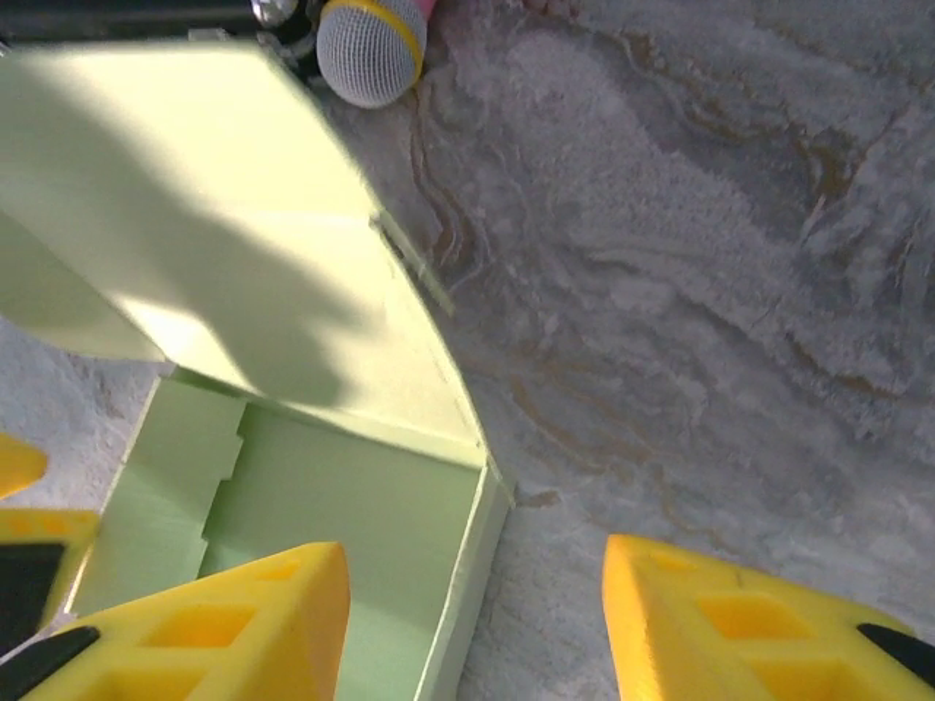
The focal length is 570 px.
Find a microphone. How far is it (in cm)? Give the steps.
Pixel: (370, 44)
Endpoints: (317, 54), (424, 54)
Size in pixels = 424 - 317 = 107 px
True size ≈ 5.0 cm
Depth = focal length × true size / size in pixels = 570 × 5.0 / 107 = 26.6 cm
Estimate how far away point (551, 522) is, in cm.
21.5
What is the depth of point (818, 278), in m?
0.209
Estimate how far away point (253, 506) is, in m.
0.258
